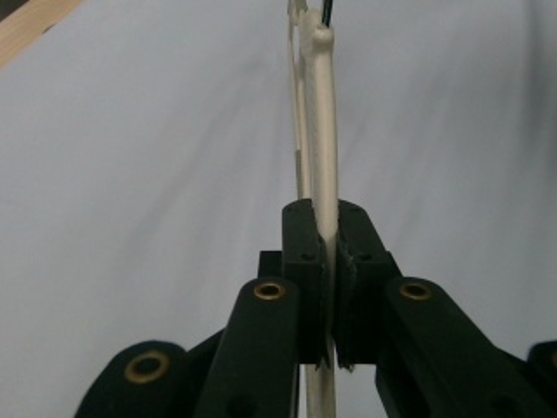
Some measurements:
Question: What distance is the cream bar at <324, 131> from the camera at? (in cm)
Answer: about 9.2 cm

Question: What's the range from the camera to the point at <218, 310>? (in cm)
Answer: about 22.8 cm

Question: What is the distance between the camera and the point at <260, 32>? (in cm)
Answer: about 35.3 cm

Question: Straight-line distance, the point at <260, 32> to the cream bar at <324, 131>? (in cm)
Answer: about 30.1 cm

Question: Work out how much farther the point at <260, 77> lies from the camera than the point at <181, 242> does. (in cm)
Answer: about 7.2 cm

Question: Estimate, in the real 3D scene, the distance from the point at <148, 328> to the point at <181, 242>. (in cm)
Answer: about 5.7 cm

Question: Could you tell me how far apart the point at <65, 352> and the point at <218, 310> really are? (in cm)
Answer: about 9.2 cm

